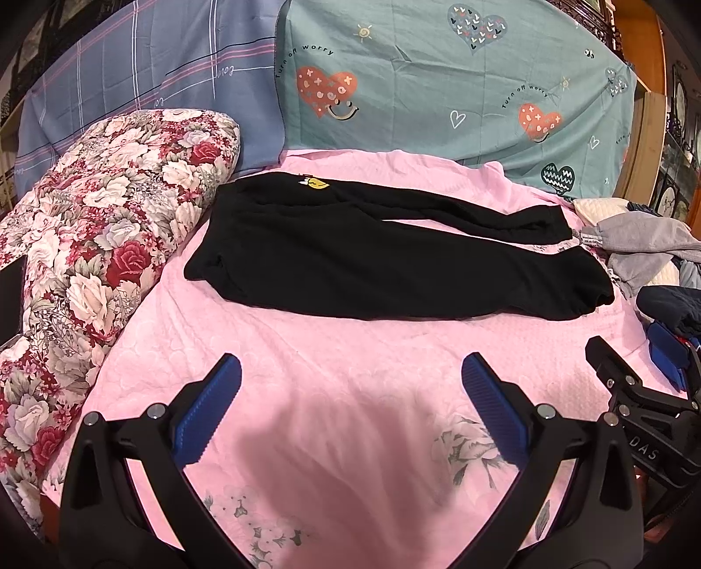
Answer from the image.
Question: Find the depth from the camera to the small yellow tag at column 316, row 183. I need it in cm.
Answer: Estimated at 46.7 cm.

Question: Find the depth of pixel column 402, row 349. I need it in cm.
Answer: Estimated at 27.5 cm.

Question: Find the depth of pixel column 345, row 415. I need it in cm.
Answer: Estimated at 21.6 cm.

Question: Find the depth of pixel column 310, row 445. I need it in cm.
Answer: Estimated at 19.0 cm.

